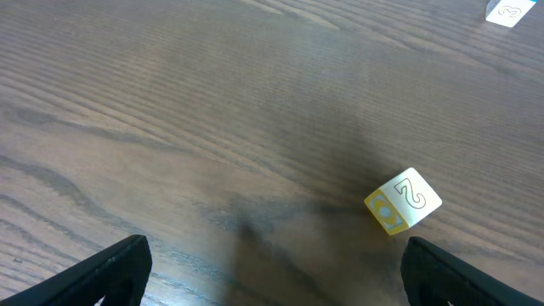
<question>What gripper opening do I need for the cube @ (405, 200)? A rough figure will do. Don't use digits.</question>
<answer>Four centimetres.</answer>
